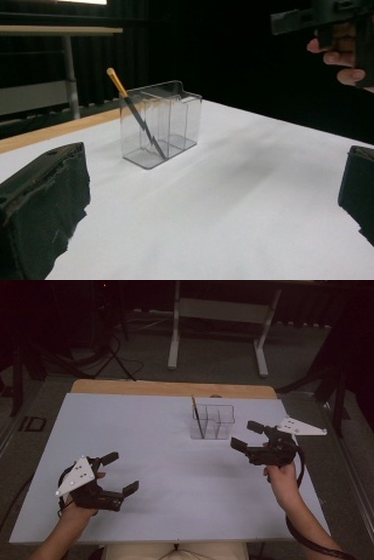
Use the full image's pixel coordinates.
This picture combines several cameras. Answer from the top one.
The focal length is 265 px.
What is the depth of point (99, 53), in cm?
242.0
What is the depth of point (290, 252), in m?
0.261
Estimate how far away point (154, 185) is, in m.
0.347
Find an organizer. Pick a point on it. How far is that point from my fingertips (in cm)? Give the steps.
Where the fingertips would meet: at (211, 163), depth: about 11.4 cm
Organizer: at (163, 124), depth: about 37.6 cm
Ahead = object depth - fingertip depth = 37.6 - 11.4 = 26.2 cm
Right of the fingertips: about -4.7 cm
Down from the fingertips: about -3.8 cm
Total distance = sqrt(ahead^2 + right^2 + down^2) = sqrt(26.2^2 + (-4.7)^2 + (-3.8)^2) = 26.9 cm
